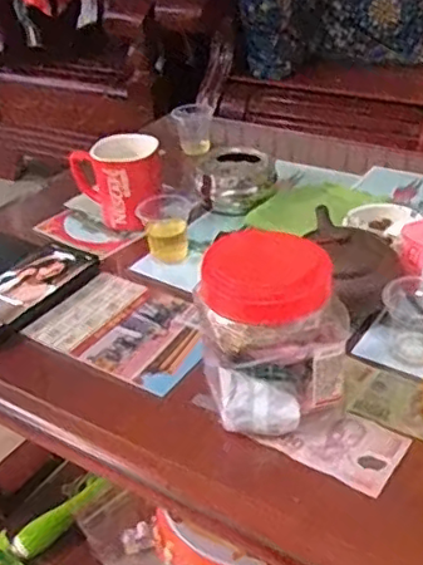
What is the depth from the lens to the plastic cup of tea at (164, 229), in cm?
78.9
